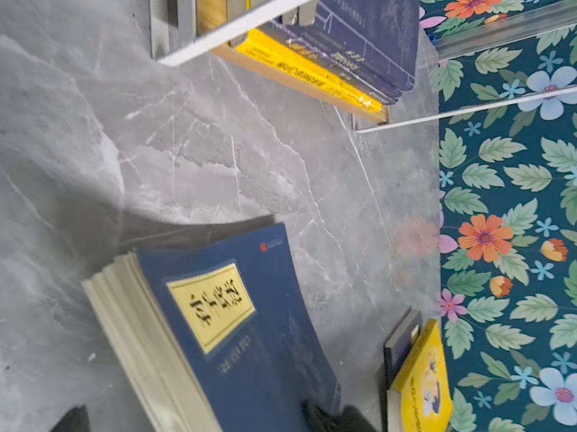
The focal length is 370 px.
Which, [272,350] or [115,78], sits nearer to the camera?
[115,78]

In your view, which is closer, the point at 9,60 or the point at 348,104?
the point at 9,60

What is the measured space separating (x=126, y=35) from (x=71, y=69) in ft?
0.131

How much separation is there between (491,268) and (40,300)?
2.734ft

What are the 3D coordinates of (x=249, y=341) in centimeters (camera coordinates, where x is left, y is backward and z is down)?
(2.1, -18.2, 5.9)

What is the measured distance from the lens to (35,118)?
0.143 metres

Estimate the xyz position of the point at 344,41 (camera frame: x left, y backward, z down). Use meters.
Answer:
(-0.028, -0.217, -0.092)

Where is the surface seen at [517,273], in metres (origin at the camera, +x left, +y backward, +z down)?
(-0.417, -0.791, 0.102)

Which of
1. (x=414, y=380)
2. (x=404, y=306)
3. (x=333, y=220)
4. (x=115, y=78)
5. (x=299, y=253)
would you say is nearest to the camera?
(x=115, y=78)

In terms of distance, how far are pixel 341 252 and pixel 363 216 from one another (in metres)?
0.073

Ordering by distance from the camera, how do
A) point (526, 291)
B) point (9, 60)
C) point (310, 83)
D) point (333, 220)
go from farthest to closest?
point (526, 291) > point (333, 220) > point (310, 83) > point (9, 60)

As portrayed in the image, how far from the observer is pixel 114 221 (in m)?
0.175

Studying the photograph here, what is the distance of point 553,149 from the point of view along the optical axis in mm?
772

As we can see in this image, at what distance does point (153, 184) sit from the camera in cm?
19.7

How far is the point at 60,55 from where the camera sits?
0.153 metres

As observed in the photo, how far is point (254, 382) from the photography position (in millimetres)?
167

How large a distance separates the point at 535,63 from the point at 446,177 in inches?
9.31

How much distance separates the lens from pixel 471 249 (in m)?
0.829

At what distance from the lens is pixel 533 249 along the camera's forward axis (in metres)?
0.780

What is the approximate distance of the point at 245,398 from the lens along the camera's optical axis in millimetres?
153

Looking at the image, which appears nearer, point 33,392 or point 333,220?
point 33,392

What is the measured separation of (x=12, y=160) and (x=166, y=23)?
0.382ft

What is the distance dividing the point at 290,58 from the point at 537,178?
710mm
